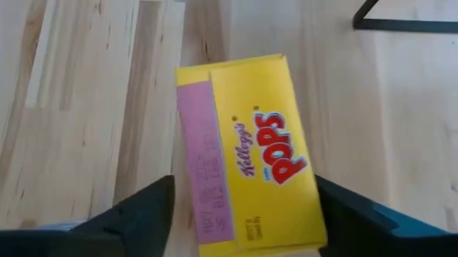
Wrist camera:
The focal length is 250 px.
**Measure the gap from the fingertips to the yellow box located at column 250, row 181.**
2.4 centimetres

